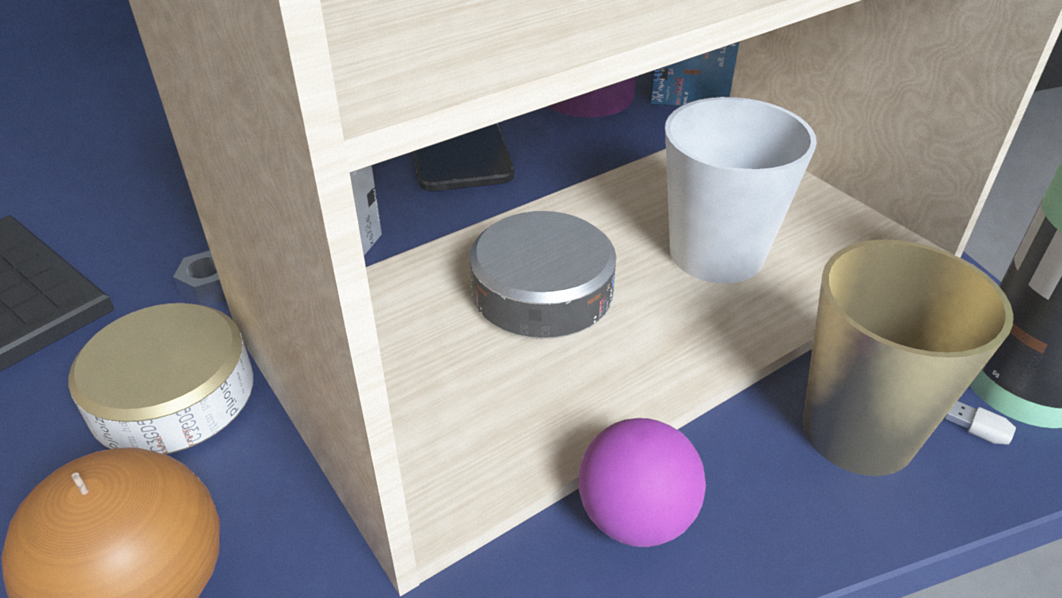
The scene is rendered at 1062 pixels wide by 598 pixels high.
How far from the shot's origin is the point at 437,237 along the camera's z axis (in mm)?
554

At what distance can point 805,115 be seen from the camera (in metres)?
0.580

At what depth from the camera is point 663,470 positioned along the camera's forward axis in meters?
0.342

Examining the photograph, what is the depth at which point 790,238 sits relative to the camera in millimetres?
537

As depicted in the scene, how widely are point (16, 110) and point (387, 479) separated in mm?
585

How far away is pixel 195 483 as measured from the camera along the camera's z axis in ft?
1.108

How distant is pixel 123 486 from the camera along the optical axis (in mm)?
314

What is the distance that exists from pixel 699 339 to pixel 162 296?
0.329 meters

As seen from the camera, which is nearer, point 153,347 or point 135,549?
point 135,549

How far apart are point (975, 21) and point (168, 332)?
47.5 centimetres

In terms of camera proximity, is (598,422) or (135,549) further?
(598,422)

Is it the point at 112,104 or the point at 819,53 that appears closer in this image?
the point at 819,53

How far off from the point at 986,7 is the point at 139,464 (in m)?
0.482

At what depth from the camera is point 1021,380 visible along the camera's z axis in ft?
1.375

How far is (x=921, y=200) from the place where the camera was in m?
0.529

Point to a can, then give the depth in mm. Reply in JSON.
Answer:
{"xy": [162, 378], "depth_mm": 407}

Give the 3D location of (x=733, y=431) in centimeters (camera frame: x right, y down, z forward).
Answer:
(10.6, 6.9, 42.6)

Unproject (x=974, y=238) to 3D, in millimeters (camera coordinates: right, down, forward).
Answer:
(960, -131, 1765)
